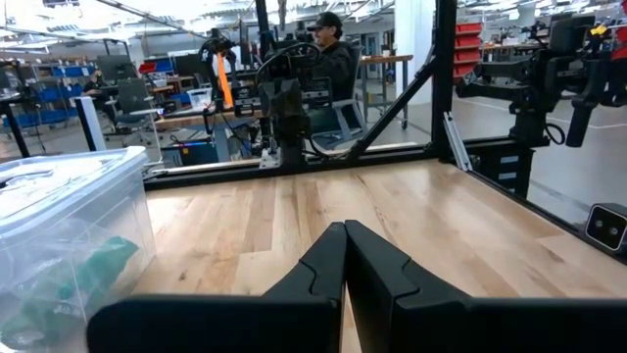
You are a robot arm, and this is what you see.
Judging by depth only, is the spot at pixel <570, 225> nearer to the viewer than the spot at pixel <136, 39>?
Yes
Judging by depth only, is the spot at pixel <158, 209> nearer to the viewer than the spot at pixel <102, 16>?
Yes
Judging by depth only, is the spot at pixel <139, 155> nearer to the viewer than the spot at pixel <324, 243>?
No
Find the depth of the spot at pixel <35, 24>. Answer in m.
Around 4.044 meters
Kindly provide the distance between the spot at pixel <139, 155> and the spot at pixel <158, 209>. Answer in m.
Around 0.230 meters
